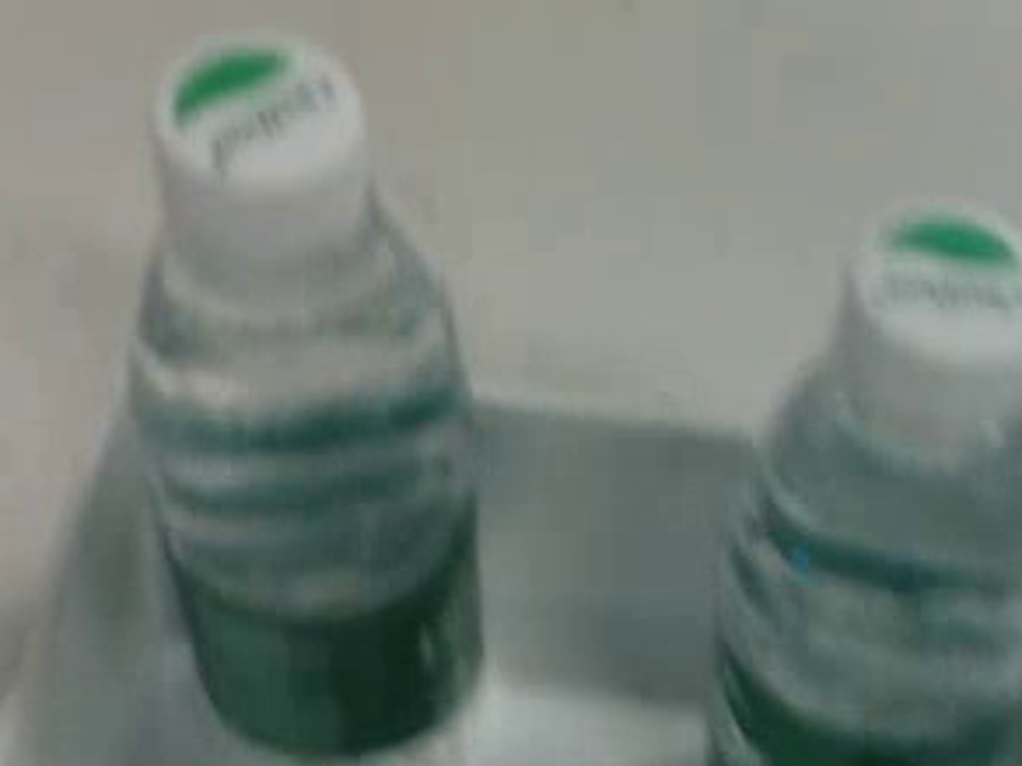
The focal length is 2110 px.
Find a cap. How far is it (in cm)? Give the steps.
Location: (260, 117)
Endpoints: (253, 35), (271, 261)
Size in pixels = √((271 - 253)² + (261 - 35)²) = 227 px
Actual size ≈ 3.5 cm
Distance from the camera = focal length × actual size / size in pixels = 2110 × 3.5 / 227 = 32.5 cm
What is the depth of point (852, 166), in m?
0.588
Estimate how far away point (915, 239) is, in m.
0.324
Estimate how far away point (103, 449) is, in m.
0.411
